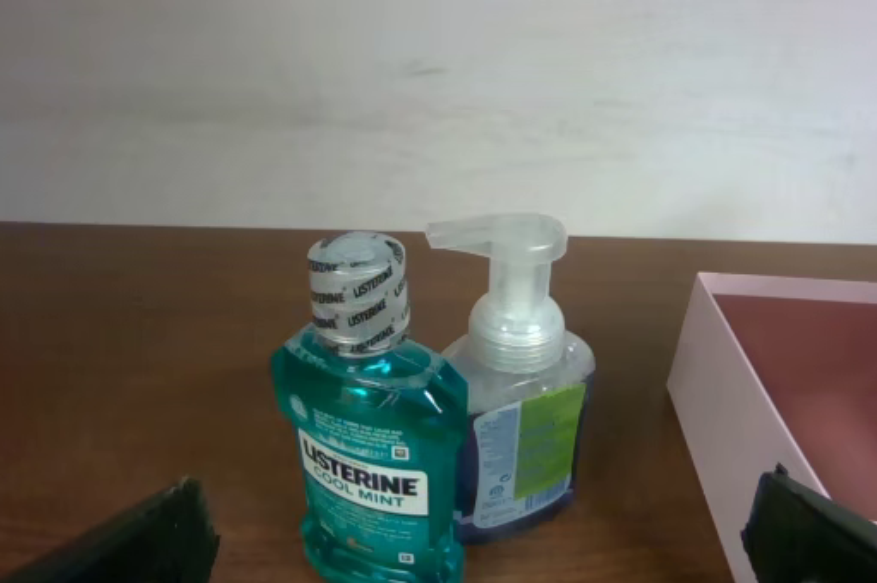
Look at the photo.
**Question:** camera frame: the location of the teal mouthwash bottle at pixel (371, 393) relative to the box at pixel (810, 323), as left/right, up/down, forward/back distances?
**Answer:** Left: 9.8in, down: 0.8in and back: 6.8in

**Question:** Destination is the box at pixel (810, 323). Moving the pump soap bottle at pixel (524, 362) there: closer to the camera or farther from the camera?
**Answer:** Farther

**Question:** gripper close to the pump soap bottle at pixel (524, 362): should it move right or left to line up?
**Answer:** Right

